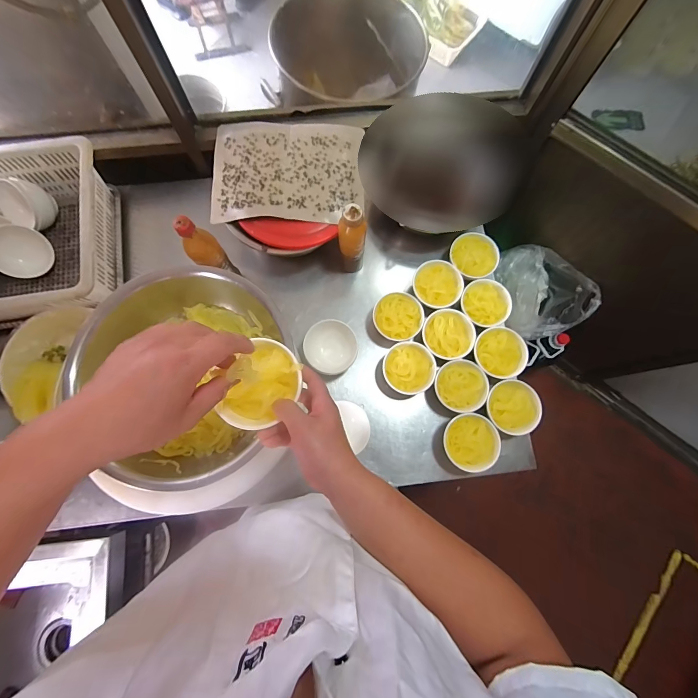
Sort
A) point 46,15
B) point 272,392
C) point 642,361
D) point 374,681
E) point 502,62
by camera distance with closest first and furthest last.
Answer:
point 374,681, point 272,392, point 46,15, point 642,361, point 502,62

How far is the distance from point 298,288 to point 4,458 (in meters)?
0.642

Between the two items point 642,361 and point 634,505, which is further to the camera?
point 634,505

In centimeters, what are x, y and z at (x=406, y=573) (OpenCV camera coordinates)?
(5.9, 23.2, 33.9)

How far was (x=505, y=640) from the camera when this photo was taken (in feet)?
1.024

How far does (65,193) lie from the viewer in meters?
0.822

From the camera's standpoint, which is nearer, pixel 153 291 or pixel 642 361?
pixel 153 291

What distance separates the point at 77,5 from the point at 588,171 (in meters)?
1.214

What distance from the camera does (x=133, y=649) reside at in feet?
0.835

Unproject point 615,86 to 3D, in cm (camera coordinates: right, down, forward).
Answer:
(145.6, -143.9, 180.2)

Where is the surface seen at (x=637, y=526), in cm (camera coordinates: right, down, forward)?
(133.0, 81.6, 151.7)

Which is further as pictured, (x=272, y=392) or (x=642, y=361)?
(x=642, y=361)

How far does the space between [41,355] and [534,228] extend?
4.618 ft

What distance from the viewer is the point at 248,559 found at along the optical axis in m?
0.347

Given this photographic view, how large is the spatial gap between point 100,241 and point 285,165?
458 mm

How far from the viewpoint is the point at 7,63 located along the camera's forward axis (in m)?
0.656

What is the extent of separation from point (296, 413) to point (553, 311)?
3.490 feet

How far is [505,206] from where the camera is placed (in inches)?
41.16

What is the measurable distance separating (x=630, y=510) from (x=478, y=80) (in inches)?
94.93

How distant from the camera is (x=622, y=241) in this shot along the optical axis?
1215mm

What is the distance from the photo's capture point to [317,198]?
0.724 m

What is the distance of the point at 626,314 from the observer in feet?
4.275

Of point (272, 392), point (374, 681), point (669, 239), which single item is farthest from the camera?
point (669, 239)
